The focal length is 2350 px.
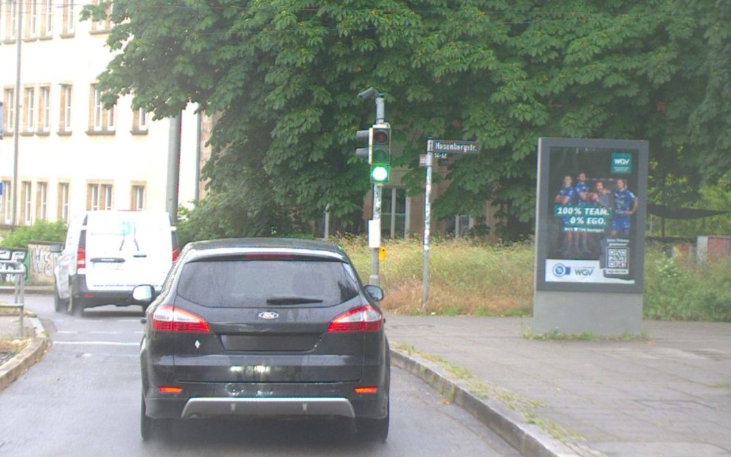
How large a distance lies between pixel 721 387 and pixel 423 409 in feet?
8.72

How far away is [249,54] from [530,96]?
316 inches

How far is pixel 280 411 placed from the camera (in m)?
15.8

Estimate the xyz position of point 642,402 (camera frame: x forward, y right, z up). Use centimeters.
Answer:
(1863, 218, -136)

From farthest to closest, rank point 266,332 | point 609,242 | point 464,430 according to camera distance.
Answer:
point 609,242 > point 464,430 > point 266,332

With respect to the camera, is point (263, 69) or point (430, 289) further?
point (263, 69)

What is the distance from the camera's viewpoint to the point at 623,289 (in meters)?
30.3

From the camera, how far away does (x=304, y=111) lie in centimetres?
5240

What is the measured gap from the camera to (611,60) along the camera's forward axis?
161 ft

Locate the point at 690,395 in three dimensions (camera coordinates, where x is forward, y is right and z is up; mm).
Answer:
(19488, 2678, -1368)

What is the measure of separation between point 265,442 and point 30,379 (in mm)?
6612

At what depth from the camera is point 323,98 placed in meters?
52.0

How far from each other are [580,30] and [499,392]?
32.1 metres

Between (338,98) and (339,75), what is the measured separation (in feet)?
1.63

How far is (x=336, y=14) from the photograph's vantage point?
165ft

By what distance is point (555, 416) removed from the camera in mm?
17130

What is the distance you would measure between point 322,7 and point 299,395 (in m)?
39.1

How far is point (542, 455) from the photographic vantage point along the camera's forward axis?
52.1ft

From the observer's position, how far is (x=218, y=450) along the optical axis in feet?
51.7

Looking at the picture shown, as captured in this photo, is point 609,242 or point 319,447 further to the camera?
point 609,242

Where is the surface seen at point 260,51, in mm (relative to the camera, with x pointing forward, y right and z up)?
(54648, -2431, 4069)

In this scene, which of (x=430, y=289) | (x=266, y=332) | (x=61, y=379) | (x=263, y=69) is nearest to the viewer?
(x=266, y=332)

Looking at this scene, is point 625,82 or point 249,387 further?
point 625,82
